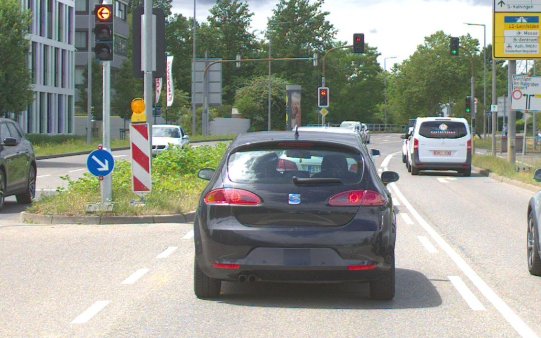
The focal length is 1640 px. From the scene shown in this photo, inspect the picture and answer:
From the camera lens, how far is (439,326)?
41.1 ft

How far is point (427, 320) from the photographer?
1303 centimetres

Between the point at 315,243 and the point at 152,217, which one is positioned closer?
the point at 315,243

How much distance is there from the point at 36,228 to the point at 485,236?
6.26 m

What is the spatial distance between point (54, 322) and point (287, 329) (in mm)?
1783

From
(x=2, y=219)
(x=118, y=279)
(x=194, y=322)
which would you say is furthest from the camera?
(x=2, y=219)

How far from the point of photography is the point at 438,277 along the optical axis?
1650 centimetres

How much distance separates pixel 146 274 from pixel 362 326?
172 inches

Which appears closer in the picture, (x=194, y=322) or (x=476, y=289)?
(x=194, y=322)

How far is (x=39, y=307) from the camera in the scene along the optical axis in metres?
13.6

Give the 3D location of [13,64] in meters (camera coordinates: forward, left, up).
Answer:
(55.43, 8.66, 3.51)

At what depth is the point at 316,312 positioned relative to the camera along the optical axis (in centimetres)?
1331

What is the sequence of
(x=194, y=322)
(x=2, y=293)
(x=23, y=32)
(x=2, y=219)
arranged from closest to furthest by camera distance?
1. (x=194, y=322)
2. (x=2, y=293)
3. (x=2, y=219)
4. (x=23, y=32)

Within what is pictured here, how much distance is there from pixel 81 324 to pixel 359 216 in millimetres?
2444

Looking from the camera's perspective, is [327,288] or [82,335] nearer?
[82,335]

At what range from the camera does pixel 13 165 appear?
1113 inches

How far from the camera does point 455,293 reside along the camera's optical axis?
1499 cm

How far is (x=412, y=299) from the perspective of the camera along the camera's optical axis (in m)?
14.4

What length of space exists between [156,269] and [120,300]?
115 inches

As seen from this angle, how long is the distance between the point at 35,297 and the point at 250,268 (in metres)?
2.14

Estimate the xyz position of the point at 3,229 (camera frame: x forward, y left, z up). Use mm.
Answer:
(23143, 3744, -836)

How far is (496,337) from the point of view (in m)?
11.9

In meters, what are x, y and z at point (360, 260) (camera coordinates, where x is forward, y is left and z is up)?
(13.17, -0.72, -0.73)
